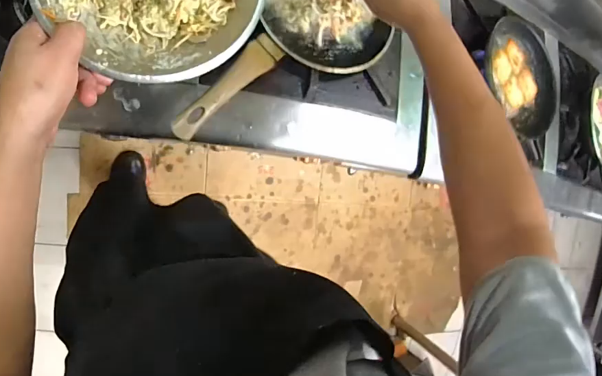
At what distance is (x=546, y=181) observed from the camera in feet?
2.708

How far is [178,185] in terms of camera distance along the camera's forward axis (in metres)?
1.230

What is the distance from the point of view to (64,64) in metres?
0.265

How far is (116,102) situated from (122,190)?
26.0 centimetres

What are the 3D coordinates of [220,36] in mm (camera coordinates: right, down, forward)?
(-68, -144, 379)

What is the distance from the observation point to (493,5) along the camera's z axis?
0.714 metres

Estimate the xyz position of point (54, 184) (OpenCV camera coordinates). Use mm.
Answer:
(-734, -23, 1115)

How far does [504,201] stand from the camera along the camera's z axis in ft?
1.043

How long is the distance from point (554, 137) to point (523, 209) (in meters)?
0.645

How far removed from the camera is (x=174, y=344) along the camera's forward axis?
251 mm

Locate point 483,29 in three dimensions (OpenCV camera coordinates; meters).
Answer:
(0.353, -0.286, 0.686)

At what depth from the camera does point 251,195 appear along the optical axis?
1331 mm

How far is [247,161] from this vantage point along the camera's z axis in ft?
4.335

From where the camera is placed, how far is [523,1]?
0.769 m
